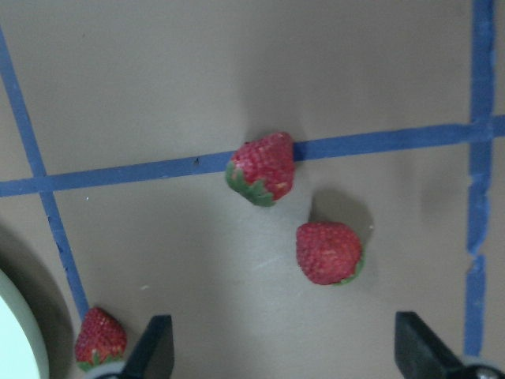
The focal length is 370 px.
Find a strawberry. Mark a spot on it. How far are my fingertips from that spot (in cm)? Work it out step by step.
Where the fingertips would meet: pixel (281, 322), depth: about 16.0 cm
Strawberry: pixel (260, 169), depth: about 16.2 cm
Forward = object depth - fingertip depth = 16.2 - 16.0 = 0.2 cm
Right of the fingertips: about -0.9 cm
Down from the fingertips: about -6.7 cm
Straight-line distance = sqrt(forward^2 + right^2 + down^2) = sqrt(0.2^2 + (-0.9)^2 + (-6.7)^2) = 6.8 cm
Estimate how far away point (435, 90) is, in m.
0.163
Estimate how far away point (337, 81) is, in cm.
17.0
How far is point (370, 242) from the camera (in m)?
0.191
